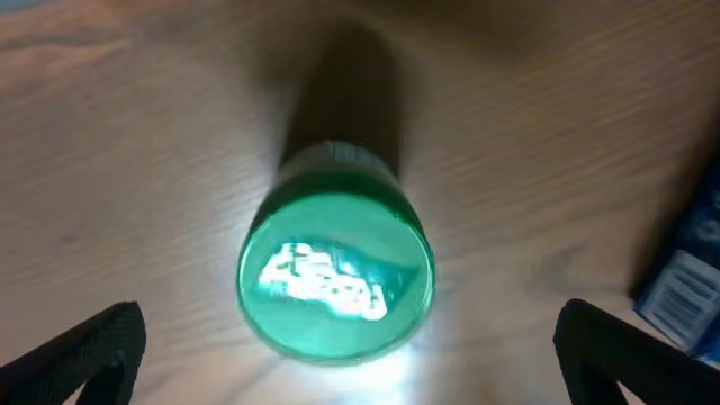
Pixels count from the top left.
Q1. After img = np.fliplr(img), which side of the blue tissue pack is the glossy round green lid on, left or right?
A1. right

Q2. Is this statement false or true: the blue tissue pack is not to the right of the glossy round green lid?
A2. false

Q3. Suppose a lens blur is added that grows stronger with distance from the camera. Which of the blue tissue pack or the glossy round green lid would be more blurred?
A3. the blue tissue pack

